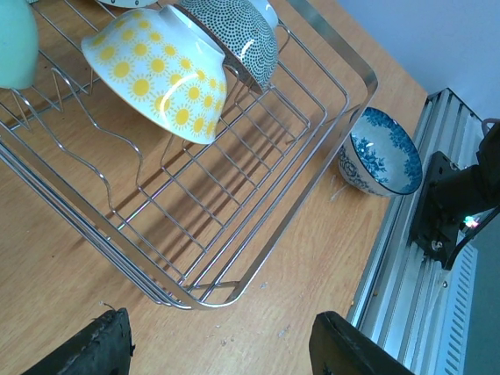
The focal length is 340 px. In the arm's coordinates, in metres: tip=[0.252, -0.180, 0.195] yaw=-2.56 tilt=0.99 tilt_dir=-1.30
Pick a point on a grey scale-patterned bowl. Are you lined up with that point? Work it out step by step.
Grey scale-patterned bowl: at (233, 22)
Going straight down, the gripper lands at: (112, 359)
Gap right in the picture: about 0.042 m
Gap up in the picture: about 0.249 m
Picture right, in the arm's axes = (cos(yaw), sin(yaw)) = (cos(-2.56), sin(-2.56)) = (-0.836, -0.549)
Picture up, in the arm's axes = (-sin(yaw), cos(yaw)) = (0.549, -0.836)
Move = gap right * picture right + gap up * picture up = 0.042 * (-0.836, -0.549) + 0.249 * (0.549, -0.836) = (0.102, -0.231) m
New position = tip + move = (0.252, -0.180) + (0.102, -0.231) = (0.354, -0.411) m
Distance to move = sqrt(0.102^2 + (-0.231)^2) = 0.253 m
Lined up (within 0.02 m)? 0.253 >= 0.02, so no
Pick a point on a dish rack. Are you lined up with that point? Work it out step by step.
Dish rack: at (173, 208)
Going straight down, the gripper lands at: (112, 359)
Gap right in the picture: about 0.036 m
Gap up in the picture: about 0.128 m
Picture right, in the arm's axes = (cos(yaw), sin(yaw)) = (cos(-2.56), sin(-2.56)) = (-0.836, -0.549)
Picture up, in the arm's axes = (-sin(yaw), cos(yaw)) = (0.549, -0.836)
Move = gap right * picture right + gap up * picture up = 0.036 * (-0.836, -0.549) + 0.128 * (0.549, -0.836) = (0.040, -0.127) m
New position = tip + move = (0.252, -0.180) + (0.040, -0.127) = (0.292, -0.307) m
Distance to move = sqrt(0.040^2 + (-0.127)^2) = 0.133 m
Lined up (within 0.02 m)? 0.133 >= 0.02, so no
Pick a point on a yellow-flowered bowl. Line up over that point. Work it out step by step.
Yellow-flowered bowl: at (155, 59)
Going straight down, the gripper lands at: (112, 359)
Gap right in the picture: about -0.017 m, ignoring height (the point only appears right of the landing spot because of the viewpoint)
Gap up in the picture: about 0.169 m
Picture right, in the arm's axes = (cos(yaw), sin(yaw)) = (cos(-2.56), sin(-2.56)) = (-0.836, -0.549)
Picture up, in the arm's axes = (-sin(yaw), cos(yaw)) = (0.549, -0.836)
Move = gap right * picture right + gap up * picture up = -0.017 * (-0.836, -0.549) + 0.169 * (0.549, -0.836) = (0.107, -0.132) m
New position = tip + move = (0.252, -0.180) + (0.107, -0.132) = (0.359, -0.312) m
Distance to move = sqrt(0.107^2 + (-0.132)^2) = 0.170 m
Lined up already (within 0.02 m)? 0.170 >= 0.02, so no
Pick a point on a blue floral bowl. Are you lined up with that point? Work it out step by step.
Blue floral bowl: at (380, 162)
Going straight down, the gripper lands at: (112, 359)
Gap right in the picture: about 0.310 m
Gap up in the picture: about 0.248 m
Picture right, in the arm's axes = (cos(yaw), sin(yaw)) = (cos(-2.56), sin(-2.56)) = (-0.836, -0.549)
Picture up, in the arm's axes = (-sin(yaw), cos(yaw)) = (0.549, -0.836)
Move = gap right * picture right + gap up * picture up = 0.310 * (-0.836, -0.549) + 0.248 * (0.549, -0.836) = (-0.123, -0.378) m
New position = tip + move = (0.252, -0.180) + (-0.123, -0.378) = (0.129, -0.558) m
Distance to move = sqrt((-0.123)^2 + (-0.378)^2) = 0.398 m
Lined up (within 0.02 m)? 0.398 >= 0.02, so no
